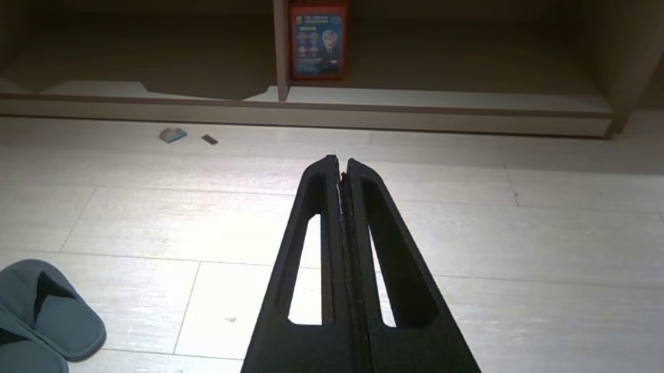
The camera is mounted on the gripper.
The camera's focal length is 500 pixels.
Which is more close to camera, the point at column 153, row 91 or the point at column 512, row 256?
The point at column 512, row 256.
Q: distance between the point at column 136, row 123 and the point at column 61, row 300? (in m)
0.528m.
How far is the point at column 136, row 123 from where the picture was taken? (in m)
1.226m.
dist the point at column 261, row 243 to the point at column 62, row 331? (in m)
0.382m.
Determine the distance from the point at column 512, row 256 to the point at column 153, row 91. (in m)
0.903m.
Depth order question: does the point at column 566, row 122 come after the point at column 61, row 300 going away from the camera? True or false?
True.
How far away from the viewer does the point at column 62, row 331 sit? (in m)
0.797m.
